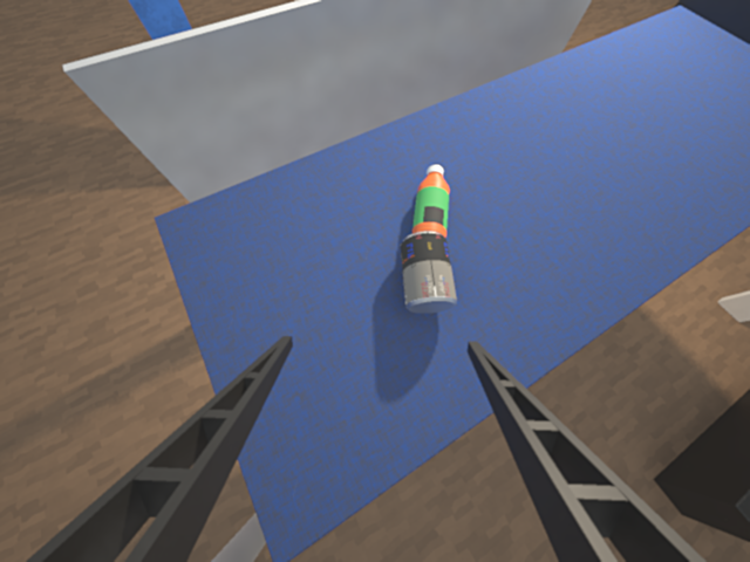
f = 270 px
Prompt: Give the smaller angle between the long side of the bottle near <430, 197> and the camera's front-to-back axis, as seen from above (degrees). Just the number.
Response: 6

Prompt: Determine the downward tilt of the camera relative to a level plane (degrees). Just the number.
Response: 68

